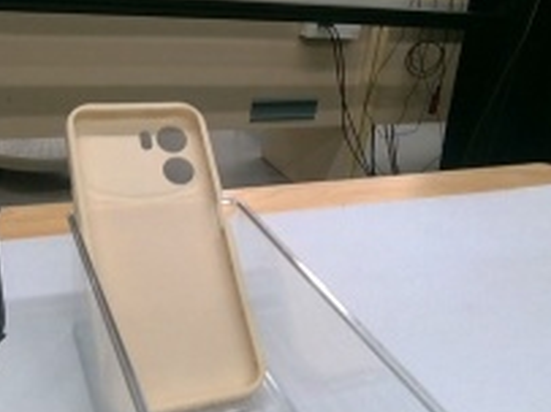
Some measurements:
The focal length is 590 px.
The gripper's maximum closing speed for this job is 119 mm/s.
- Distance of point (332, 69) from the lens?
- around 1.70 metres
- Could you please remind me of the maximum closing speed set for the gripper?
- The maximum closing speed is set to 119 mm/s.
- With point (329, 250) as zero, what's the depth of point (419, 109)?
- around 1.48 metres
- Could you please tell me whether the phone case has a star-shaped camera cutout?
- No, its large cutouts are round.
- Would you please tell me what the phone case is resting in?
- A clear, transparent container.
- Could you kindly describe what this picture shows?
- A beige phone case stands in a clear container on a pale surface with a wooden edge, with some cables hanging in the background.
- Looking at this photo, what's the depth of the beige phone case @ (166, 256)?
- around 0.31 metres
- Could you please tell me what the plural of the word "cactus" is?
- The plural of "cactus" is "cacti" or "cactuses".
